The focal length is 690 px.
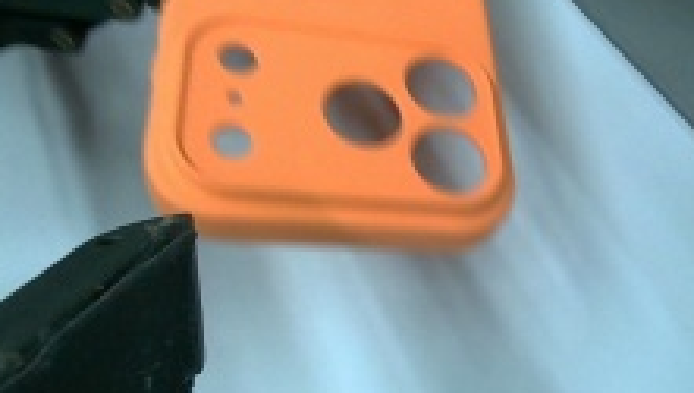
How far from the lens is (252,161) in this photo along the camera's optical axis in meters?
0.132

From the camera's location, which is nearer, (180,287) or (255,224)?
(180,287)

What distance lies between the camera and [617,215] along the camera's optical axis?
0.608 ft

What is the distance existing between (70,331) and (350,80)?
0.298 feet

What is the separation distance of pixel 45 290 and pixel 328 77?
0.277 feet

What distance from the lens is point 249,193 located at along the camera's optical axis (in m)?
0.129

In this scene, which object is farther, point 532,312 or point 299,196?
point 532,312

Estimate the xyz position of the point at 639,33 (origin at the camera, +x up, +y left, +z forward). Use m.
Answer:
(0.054, -0.096, 0.212)

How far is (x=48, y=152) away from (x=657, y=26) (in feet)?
0.691

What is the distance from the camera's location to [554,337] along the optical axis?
0.571ft

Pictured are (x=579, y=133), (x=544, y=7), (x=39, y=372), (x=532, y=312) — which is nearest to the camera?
(x=39, y=372)

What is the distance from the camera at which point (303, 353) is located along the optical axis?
19.1 cm

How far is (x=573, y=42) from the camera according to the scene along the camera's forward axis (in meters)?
0.218

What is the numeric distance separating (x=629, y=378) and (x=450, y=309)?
0.050 meters

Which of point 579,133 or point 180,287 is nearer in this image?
point 180,287

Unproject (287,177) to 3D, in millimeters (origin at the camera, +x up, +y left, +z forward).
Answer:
(4, 11, 132)

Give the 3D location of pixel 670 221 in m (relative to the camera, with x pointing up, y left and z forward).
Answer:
(-0.007, -0.090, 0.180)

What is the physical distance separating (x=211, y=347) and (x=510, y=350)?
0.272 ft

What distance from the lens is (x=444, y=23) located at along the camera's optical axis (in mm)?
158

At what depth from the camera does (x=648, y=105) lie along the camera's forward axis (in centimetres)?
19.9

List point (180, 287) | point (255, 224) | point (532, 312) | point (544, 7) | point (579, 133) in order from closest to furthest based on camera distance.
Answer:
point (180, 287)
point (255, 224)
point (532, 312)
point (579, 133)
point (544, 7)

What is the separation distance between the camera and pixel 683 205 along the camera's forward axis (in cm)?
18.1
